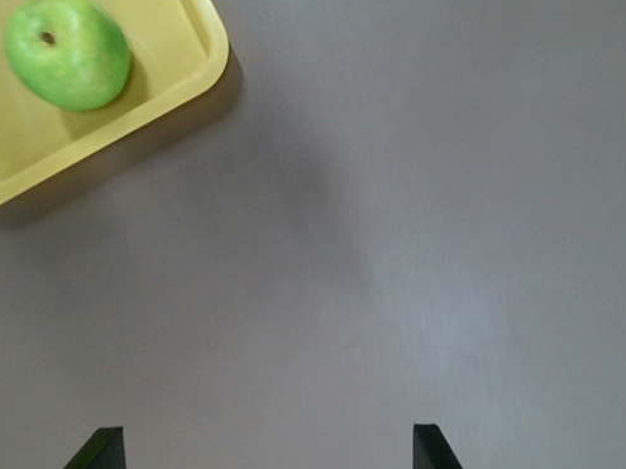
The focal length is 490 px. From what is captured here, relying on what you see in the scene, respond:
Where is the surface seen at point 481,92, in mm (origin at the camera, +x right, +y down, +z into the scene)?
(129, -108, 382)

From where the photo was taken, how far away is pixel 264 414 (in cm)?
40.5

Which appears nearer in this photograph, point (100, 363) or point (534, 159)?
point (534, 159)

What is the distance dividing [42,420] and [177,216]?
0.727 ft

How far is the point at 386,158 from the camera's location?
0.389m

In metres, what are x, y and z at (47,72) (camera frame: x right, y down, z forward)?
(-0.180, -0.110, 0.330)

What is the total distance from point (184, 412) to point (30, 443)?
146 millimetres

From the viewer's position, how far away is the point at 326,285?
397 mm

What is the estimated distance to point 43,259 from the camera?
1.357 feet

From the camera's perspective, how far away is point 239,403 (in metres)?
0.406

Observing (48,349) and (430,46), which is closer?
(430,46)

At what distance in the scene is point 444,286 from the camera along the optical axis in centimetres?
39.0

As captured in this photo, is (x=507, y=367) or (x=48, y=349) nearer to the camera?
(x=507, y=367)

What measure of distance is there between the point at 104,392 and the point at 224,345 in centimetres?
11.7

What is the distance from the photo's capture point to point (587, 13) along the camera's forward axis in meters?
0.374

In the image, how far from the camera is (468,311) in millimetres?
390

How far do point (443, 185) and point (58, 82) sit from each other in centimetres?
28.9

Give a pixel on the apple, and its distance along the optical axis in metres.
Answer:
(67,48), 0.327 metres

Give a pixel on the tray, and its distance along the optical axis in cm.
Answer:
(96,148), 37.4 cm
